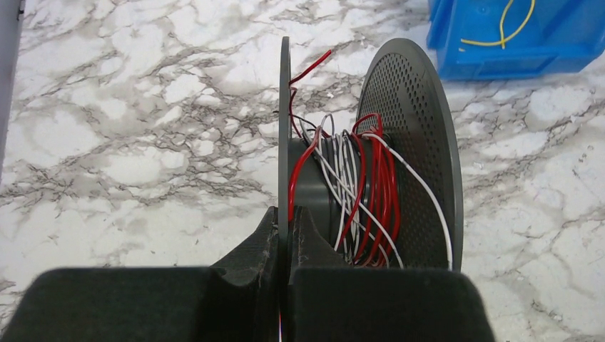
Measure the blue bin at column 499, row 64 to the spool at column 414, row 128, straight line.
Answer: 26.3 cm.
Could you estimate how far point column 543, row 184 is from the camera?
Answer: 33.4 cm.
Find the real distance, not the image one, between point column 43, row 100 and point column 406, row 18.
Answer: 52.7 cm.
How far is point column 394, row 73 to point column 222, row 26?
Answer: 35.9 cm.
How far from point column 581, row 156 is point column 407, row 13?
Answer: 26.9 cm.
